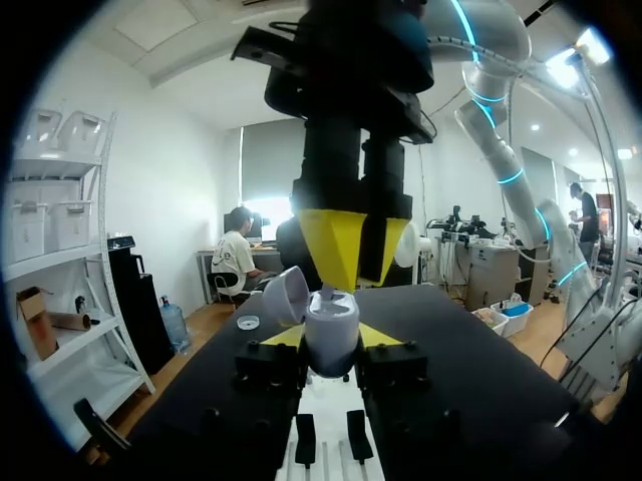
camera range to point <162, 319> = 1.135 m
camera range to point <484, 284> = 1.523 m
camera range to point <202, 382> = 0.261 m
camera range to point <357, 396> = 0.252 m
